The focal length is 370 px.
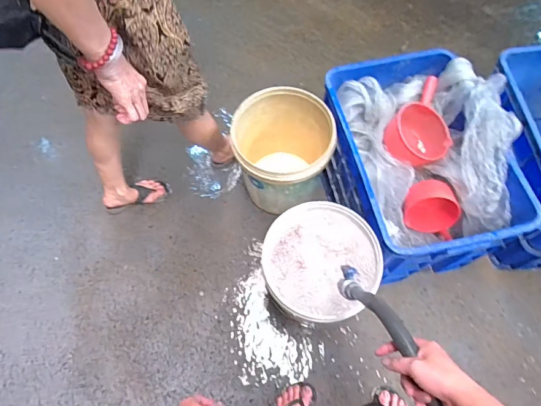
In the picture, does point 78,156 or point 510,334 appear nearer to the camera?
point 510,334

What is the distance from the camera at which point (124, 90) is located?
2.011 feet

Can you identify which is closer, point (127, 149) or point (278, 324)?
point (278, 324)

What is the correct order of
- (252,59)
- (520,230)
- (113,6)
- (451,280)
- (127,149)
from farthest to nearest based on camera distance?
(252,59)
(127,149)
(451,280)
(520,230)
(113,6)

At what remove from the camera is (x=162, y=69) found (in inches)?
29.53

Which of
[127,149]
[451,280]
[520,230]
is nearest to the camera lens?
[520,230]

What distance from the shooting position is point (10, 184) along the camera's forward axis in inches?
59.80

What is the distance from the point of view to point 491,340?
3.973 feet

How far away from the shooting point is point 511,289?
4.128ft

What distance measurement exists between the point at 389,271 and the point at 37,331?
3.848ft

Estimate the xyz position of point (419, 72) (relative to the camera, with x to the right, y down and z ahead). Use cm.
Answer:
(48.1, -42.3, 124.1)

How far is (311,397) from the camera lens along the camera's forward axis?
3.662 ft

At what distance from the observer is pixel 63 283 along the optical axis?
4.280 ft

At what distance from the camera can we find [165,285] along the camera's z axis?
4.250 feet

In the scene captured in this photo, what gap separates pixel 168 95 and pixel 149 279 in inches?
28.12

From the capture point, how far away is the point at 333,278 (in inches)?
38.86

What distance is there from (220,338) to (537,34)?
86.43 inches

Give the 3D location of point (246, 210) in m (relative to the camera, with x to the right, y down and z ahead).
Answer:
(-0.092, 0.028, 1.399)

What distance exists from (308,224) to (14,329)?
1.06 m

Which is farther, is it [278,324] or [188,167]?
[188,167]

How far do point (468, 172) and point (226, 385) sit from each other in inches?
37.73

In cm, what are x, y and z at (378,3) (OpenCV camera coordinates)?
(55.2, -101.6, 196.1)

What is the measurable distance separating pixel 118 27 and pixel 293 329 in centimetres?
99.6
